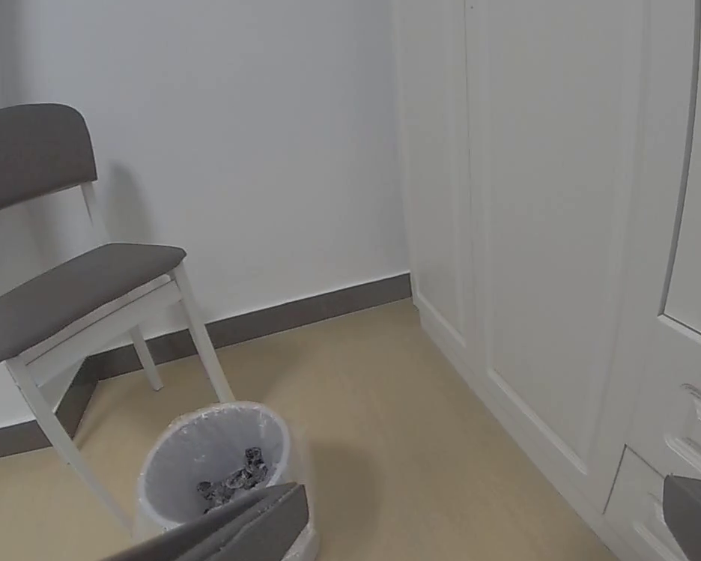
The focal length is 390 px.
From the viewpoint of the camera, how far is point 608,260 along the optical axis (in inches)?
13.50

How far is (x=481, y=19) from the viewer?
18.88 inches

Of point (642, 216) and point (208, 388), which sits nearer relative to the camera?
point (642, 216)

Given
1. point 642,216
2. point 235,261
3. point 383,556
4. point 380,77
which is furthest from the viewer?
point 235,261

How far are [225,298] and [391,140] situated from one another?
27.51 inches

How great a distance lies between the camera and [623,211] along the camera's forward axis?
308 millimetres

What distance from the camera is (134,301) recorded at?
0.689 meters

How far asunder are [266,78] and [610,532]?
1.277 metres

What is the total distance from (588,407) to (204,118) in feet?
3.691

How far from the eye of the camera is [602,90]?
11.77 inches

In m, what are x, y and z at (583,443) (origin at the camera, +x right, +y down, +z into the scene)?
(0.315, 0.234, 0.450)

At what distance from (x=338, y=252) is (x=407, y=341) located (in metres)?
0.360

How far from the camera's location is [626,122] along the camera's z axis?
0.279 m

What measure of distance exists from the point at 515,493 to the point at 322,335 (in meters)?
0.781

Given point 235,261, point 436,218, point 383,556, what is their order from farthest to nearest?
1. point 235,261
2. point 436,218
3. point 383,556

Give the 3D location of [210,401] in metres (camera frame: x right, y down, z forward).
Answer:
(-0.386, 0.314, 1.041)

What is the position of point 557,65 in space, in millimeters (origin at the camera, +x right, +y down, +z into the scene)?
(212, -243, 354)

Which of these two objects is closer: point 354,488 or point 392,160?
point 354,488

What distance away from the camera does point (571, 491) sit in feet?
1.704

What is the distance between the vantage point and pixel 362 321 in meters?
1.288

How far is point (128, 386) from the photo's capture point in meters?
1.181

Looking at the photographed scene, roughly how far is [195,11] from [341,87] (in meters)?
0.457

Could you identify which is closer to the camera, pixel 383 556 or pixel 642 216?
pixel 642 216
